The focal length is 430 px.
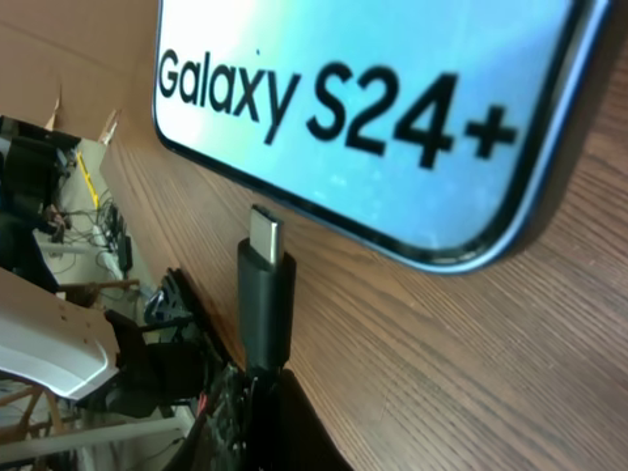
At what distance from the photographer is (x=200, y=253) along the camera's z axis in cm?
55.7

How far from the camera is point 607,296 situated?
272mm

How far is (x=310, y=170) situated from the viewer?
5.3 centimetres

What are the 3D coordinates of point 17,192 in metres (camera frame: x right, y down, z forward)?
(-2.361, -0.339, 3.132)

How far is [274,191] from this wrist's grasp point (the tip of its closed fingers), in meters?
0.054

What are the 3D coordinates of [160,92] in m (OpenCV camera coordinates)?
(-0.031, -0.028, 0.081)

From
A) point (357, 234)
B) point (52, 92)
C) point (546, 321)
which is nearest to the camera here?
point (357, 234)

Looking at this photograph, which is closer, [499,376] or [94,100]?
[499,376]

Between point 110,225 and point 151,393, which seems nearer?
point 151,393

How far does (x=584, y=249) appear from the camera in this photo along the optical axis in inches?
11.14

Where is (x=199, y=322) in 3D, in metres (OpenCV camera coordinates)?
(-0.141, 0.106, 0.507)

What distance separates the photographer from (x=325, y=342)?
404mm

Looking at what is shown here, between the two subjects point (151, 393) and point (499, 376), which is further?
point (151, 393)

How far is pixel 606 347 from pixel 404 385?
0.453 feet

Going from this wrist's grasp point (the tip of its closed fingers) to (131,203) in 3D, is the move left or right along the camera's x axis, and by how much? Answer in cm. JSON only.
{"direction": "left", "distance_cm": 31.2}

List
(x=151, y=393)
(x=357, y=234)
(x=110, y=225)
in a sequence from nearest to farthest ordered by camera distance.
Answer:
(x=357, y=234)
(x=151, y=393)
(x=110, y=225)

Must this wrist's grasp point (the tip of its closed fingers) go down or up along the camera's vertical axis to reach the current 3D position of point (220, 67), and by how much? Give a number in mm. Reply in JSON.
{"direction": "up", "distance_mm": 61}

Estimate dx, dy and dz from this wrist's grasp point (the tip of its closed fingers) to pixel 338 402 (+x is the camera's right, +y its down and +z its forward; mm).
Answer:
(31, 115, 291)

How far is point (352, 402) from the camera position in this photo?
0.376 meters

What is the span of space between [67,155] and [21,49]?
9.932ft

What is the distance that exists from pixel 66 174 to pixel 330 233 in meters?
3.529

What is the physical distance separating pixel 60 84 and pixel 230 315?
1.840ft

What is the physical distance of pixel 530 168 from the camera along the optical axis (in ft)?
0.118

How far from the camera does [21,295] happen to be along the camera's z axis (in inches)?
11.31

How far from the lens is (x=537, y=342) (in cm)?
29.3

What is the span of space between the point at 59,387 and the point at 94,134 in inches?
24.42

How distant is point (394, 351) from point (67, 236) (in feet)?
10.688
